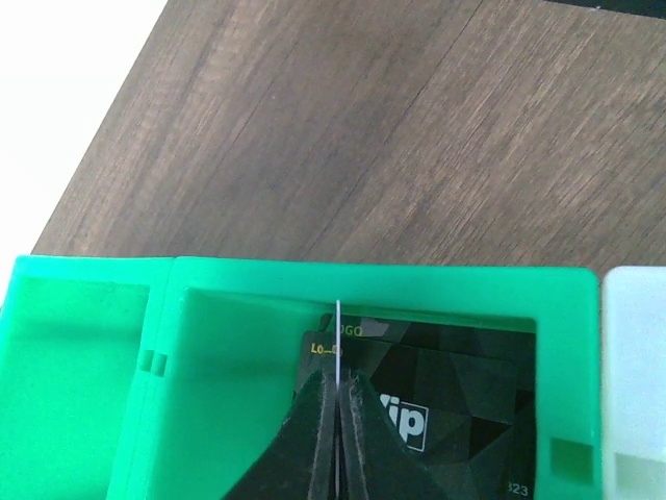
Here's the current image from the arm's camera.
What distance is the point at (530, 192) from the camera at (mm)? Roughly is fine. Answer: 160 millimetres
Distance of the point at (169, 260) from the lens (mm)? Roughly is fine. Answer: 138 millimetres
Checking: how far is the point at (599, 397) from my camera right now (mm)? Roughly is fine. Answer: 71 millimetres
